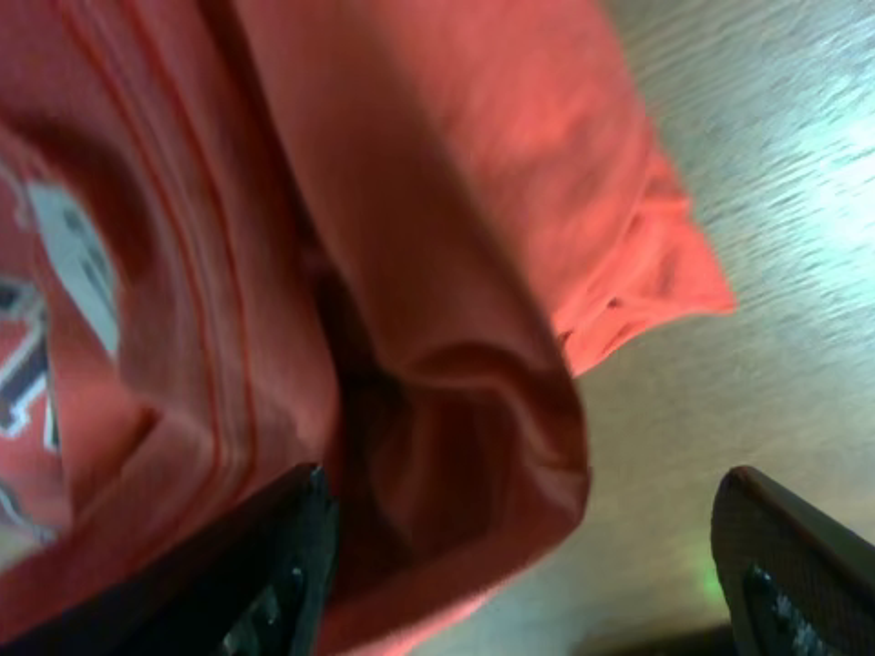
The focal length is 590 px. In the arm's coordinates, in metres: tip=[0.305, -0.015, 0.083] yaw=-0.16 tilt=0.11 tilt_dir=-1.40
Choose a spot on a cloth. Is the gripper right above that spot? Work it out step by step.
Cloth: at (316, 210)
Where the gripper would land: (515, 344)
Gap right in the image ≈ -0.047 m
Gap up in the image ≈ 0.030 m
Image right, in the arm's axes = (cos(yaw), sin(yaw)) = (cos(-0.16), sin(-0.16)) = (0.987, -0.159)
Image up, in the arm's axes = (-sin(yaw), cos(yaw)) = (0.159, 0.987)
Move = gap right * image right + gap up * image up = -0.047 * (0.987, -0.159) + 0.030 * (0.159, 0.987) = (-0.042, 0.037) m
New position = tip + move = (0.305, -0.015) + (-0.042, 0.037) = (0.263, 0.022) m
Length of the move = sqrt((-0.042)^2 + 0.037^2) = 0.056 m
Lined up (within 0.02 m)? 0.056 >= 0.02, so no
